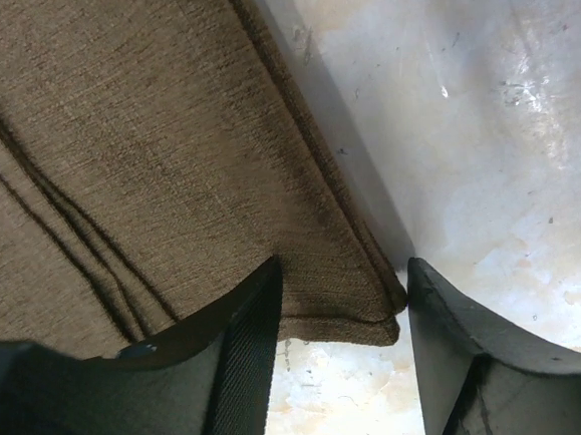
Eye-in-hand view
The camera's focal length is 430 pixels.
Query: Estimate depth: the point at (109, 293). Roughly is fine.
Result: Approx. 16 centimetres
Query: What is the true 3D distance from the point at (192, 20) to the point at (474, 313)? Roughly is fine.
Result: Approx. 10 centimetres
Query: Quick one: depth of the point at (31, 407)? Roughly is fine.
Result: Approx. 4 centimetres
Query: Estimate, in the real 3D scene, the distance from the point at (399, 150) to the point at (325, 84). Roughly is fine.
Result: Approx. 3 centimetres
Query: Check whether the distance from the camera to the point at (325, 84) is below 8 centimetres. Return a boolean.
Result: False
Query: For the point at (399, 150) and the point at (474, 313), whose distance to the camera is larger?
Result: The point at (399, 150)
